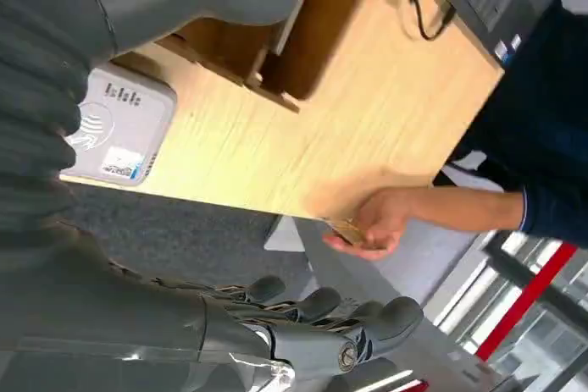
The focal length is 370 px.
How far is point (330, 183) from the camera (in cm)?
46.9
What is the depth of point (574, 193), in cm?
58.3
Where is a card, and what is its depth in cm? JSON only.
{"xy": [348, 231], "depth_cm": 54.1}
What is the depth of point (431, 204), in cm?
54.3
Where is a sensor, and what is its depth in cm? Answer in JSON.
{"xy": [121, 127], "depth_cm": 25.9}
